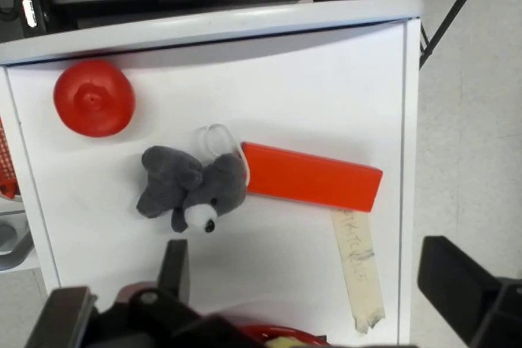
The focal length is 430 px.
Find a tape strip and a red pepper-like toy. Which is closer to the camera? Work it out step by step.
Tape strip: at (357, 266), depth ≈ 30.4 cm
Red pepper-like toy: at (93, 99), depth ≈ 21.0 cm
Comparison: 21.0 < 30.4
Closer to the camera: red pepper-like toy
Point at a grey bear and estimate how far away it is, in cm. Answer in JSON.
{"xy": [169, 178], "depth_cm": 24.0}
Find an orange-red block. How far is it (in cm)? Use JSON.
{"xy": [311, 176], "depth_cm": 26.6}
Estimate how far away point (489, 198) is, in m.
1.221
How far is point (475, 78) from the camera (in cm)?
110.7
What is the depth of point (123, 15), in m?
0.380
